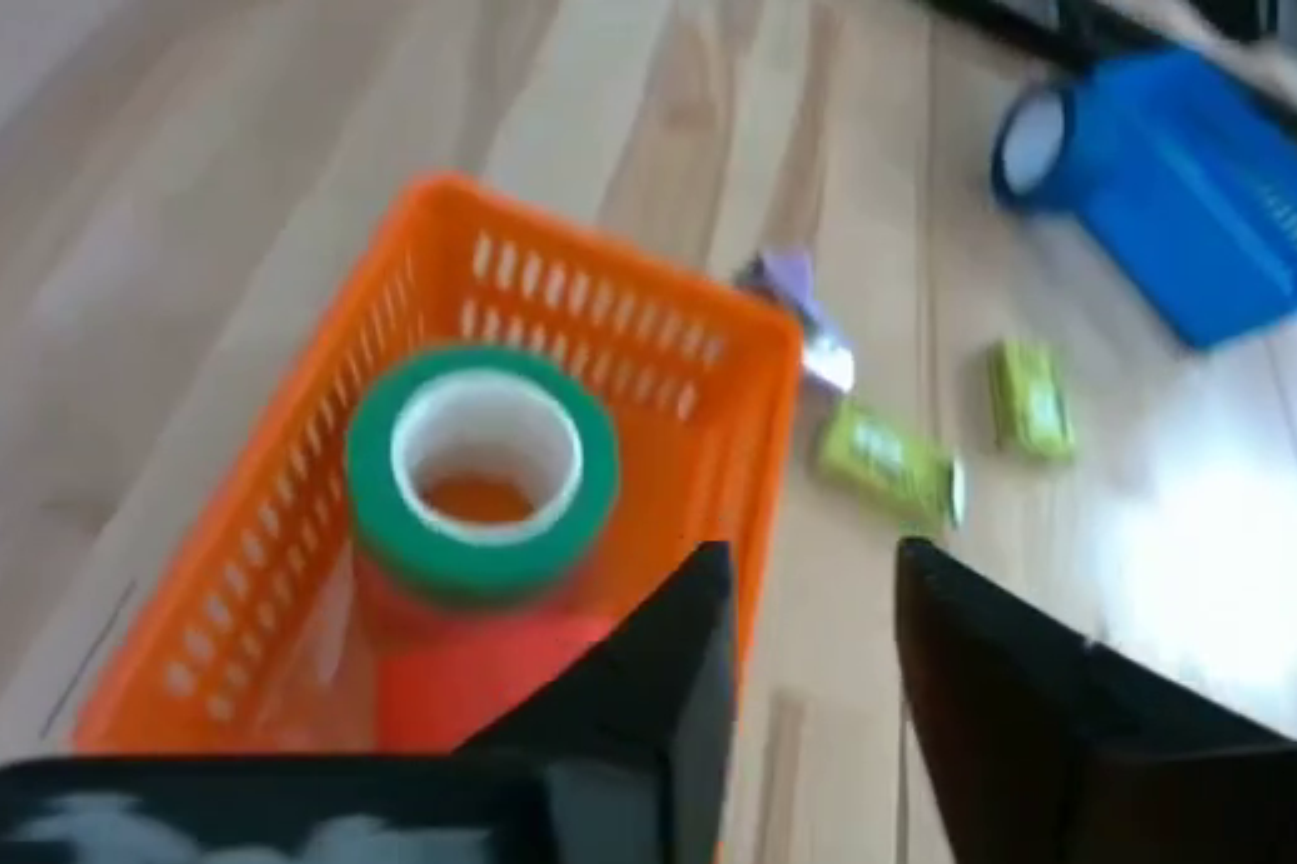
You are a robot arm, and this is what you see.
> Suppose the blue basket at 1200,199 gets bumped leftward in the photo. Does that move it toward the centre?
yes
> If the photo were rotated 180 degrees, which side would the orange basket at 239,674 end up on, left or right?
right
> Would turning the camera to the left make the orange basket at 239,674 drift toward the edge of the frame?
no
